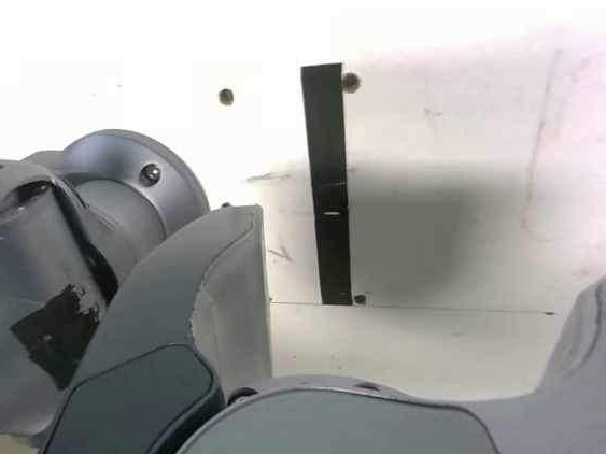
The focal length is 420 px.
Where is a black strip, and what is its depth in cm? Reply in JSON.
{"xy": [322, 86], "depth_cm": 20.8}
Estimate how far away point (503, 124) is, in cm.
20.0
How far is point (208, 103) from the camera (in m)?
0.225
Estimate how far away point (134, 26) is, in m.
0.212
